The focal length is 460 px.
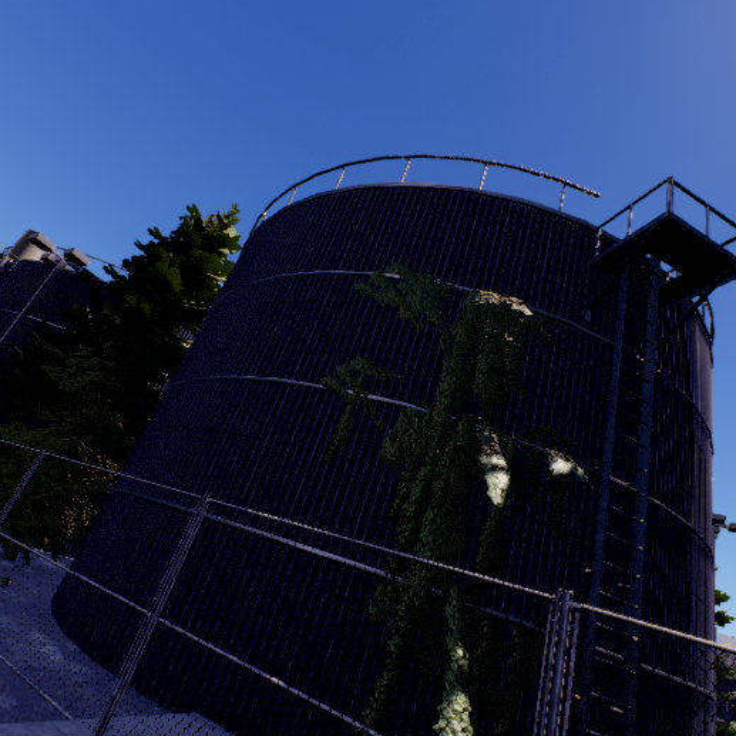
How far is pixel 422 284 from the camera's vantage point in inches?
410

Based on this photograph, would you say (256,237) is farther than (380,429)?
Yes

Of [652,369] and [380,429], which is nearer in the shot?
[380,429]

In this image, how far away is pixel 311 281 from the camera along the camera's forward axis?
11.4 metres

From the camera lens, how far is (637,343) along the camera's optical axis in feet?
35.3

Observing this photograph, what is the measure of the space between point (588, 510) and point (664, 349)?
5014mm

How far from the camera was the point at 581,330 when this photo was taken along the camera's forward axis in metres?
10.2

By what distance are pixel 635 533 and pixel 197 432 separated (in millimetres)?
9277

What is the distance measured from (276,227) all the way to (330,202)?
2065mm

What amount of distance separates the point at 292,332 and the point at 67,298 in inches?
702

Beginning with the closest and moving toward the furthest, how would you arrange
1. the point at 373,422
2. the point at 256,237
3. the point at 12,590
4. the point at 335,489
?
1. the point at 335,489
2. the point at 373,422
3. the point at 12,590
4. the point at 256,237

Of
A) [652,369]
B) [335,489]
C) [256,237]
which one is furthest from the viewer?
[256,237]

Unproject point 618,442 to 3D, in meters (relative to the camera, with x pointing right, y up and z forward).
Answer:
(5.22, -1.54, 9.54)

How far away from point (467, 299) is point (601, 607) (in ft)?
21.1

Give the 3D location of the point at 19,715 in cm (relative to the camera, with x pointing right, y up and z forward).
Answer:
(-433, -430, 550)

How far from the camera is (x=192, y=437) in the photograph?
1032 cm

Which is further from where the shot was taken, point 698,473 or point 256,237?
point 256,237

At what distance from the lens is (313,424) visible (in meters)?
9.17

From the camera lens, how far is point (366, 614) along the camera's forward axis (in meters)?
7.41

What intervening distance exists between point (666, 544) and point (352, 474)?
6.75 metres

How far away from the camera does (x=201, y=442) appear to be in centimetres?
1004

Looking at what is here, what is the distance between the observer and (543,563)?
8060 millimetres

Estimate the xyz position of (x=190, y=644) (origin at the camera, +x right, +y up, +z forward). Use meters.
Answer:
(-3.04, -4.71, 7.64)
